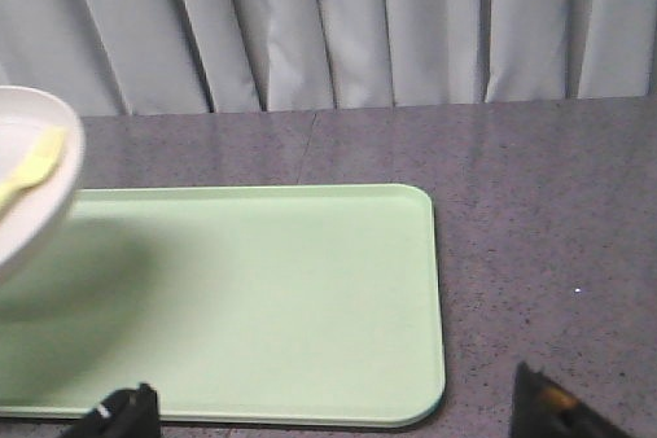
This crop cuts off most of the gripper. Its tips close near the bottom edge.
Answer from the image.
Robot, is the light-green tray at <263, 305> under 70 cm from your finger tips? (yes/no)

Yes.

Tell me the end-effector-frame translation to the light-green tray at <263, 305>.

Left: 4.6 cm, down: 12.7 cm, forward: 32.5 cm.

